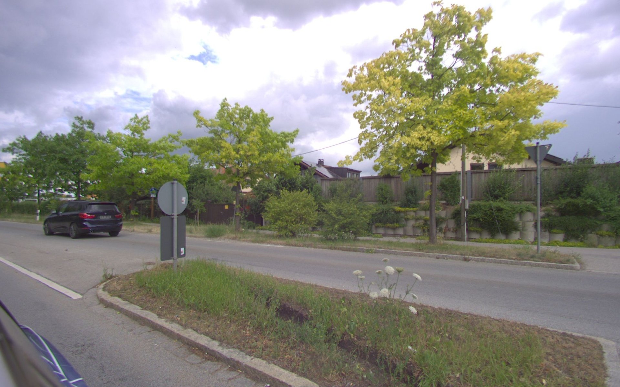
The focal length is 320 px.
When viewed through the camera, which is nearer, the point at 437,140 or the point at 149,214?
the point at 437,140

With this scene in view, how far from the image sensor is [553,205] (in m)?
13.8

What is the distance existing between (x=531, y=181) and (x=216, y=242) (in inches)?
576

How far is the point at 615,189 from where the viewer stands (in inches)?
477

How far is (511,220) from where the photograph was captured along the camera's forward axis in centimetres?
1334

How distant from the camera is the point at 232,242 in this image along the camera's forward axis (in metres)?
12.5

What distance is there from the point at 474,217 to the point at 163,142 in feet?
61.4

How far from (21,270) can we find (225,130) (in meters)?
8.74

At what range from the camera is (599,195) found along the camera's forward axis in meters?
12.0

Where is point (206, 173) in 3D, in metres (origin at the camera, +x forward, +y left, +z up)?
(29.85, 9.18, 1.66)

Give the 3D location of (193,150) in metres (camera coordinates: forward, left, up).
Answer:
(14.10, 4.90, 1.78)

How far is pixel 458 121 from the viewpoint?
28.4 ft

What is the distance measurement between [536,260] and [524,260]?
23cm

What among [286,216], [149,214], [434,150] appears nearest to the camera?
[434,150]

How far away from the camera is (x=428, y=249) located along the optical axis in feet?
30.3

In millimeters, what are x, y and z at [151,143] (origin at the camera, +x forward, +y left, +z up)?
(20539, 9761, 3013)

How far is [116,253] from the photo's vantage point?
9.65 meters

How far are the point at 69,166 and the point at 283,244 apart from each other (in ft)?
69.8

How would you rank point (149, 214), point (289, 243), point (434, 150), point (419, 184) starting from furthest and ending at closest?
point (149, 214), point (419, 184), point (289, 243), point (434, 150)

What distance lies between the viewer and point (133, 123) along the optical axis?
68.9ft

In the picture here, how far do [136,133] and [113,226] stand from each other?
9246 millimetres

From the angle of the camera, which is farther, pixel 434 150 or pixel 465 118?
pixel 434 150

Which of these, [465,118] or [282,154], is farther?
[282,154]
